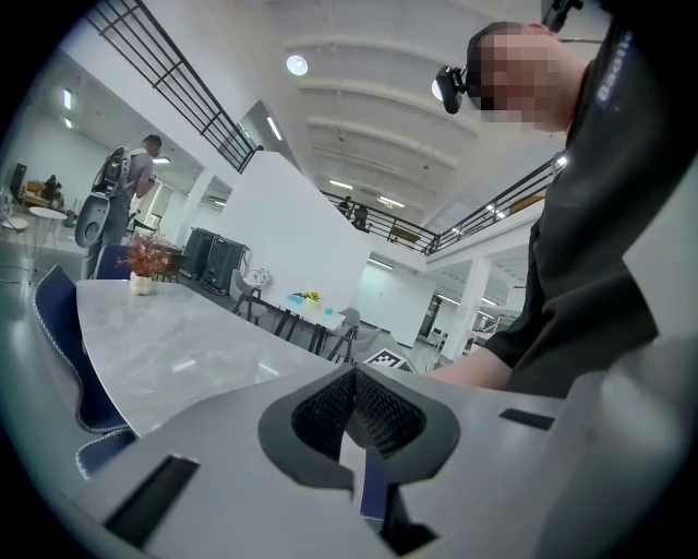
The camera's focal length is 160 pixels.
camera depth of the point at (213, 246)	266 centimeters
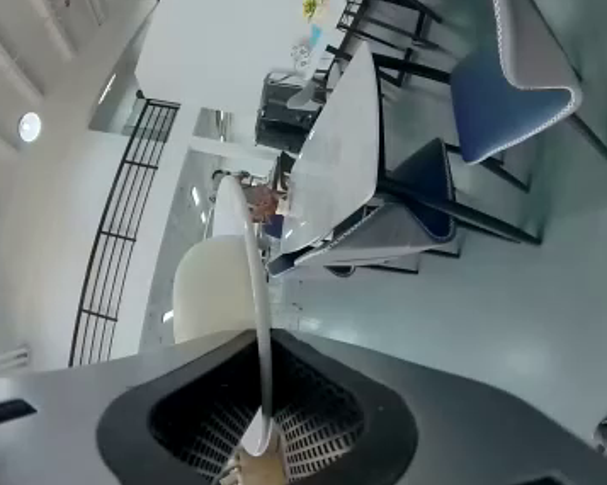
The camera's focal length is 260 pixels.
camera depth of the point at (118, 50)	436 centimeters
